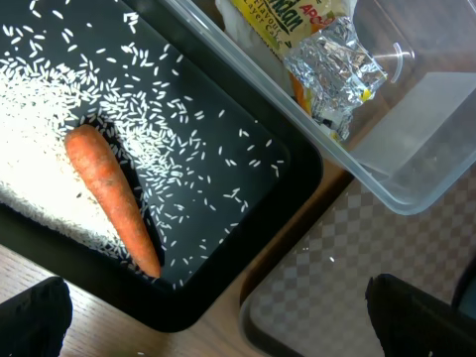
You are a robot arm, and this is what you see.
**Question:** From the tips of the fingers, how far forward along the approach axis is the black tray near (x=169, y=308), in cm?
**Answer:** 13.3 cm

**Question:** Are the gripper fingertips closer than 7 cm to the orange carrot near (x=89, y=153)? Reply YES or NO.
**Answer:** NO

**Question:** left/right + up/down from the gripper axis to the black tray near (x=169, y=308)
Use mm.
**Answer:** left by 41 mm; down by 155 mm

